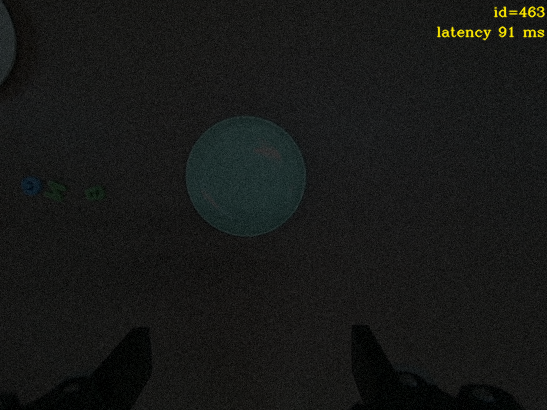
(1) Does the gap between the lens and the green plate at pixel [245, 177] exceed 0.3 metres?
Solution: yes
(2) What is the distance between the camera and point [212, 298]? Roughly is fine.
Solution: roughly 0.61 metres
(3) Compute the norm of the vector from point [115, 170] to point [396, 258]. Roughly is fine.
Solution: roughly 0.51 metres
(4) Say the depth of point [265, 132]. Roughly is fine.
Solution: roughly 0.57 metres
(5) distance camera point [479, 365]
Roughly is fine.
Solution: roughly 0.62 metres
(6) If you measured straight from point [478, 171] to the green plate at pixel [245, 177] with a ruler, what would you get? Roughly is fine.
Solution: roughly 0.40 metres
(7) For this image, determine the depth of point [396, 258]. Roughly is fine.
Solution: roughly 0.60 metres
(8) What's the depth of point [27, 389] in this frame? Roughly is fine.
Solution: roughly 0.64 metres
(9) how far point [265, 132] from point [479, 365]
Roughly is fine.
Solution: roughly 0.58 metres
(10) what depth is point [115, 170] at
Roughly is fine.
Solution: roughly 0.59 metres
